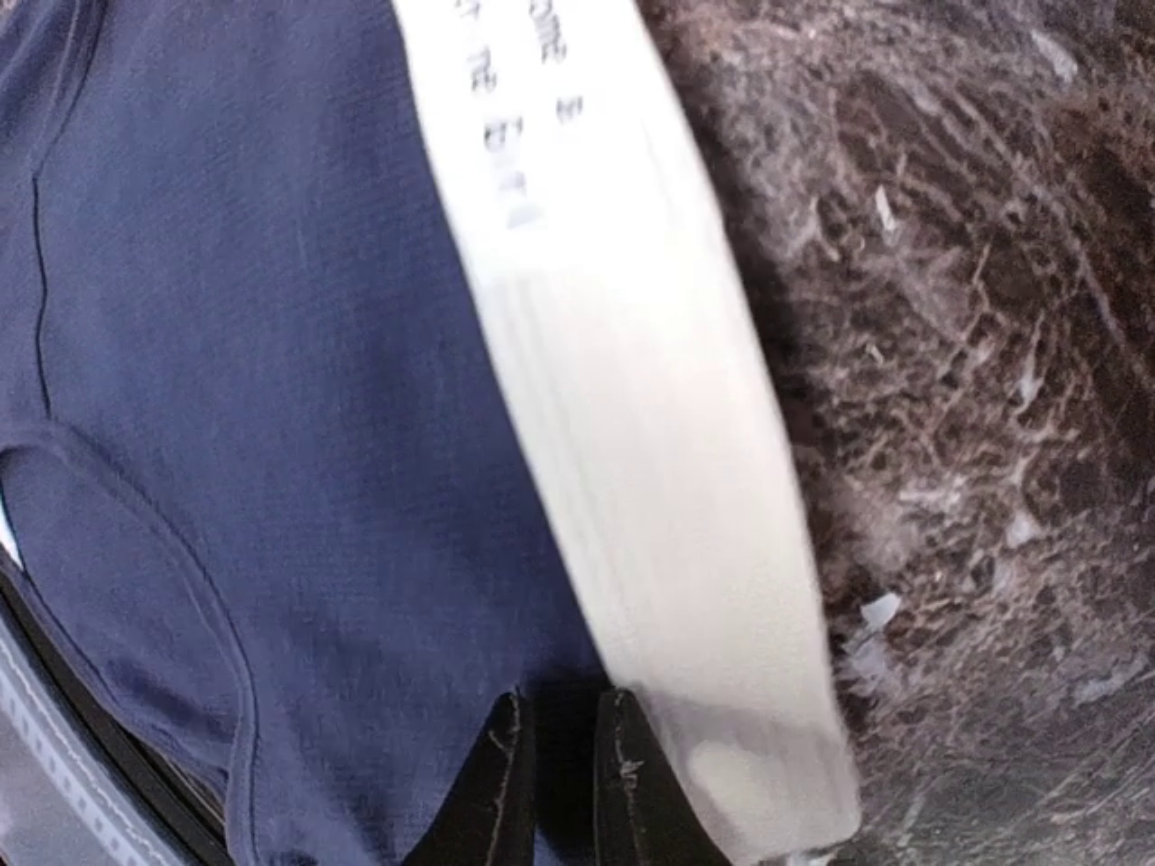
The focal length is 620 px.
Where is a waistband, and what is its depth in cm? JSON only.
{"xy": [634, 450], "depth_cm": 8.3}
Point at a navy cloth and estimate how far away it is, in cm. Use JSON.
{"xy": [269, 361], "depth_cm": 10.2}
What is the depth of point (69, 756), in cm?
16.7
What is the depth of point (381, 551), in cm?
10.1
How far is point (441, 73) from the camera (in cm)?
8.0
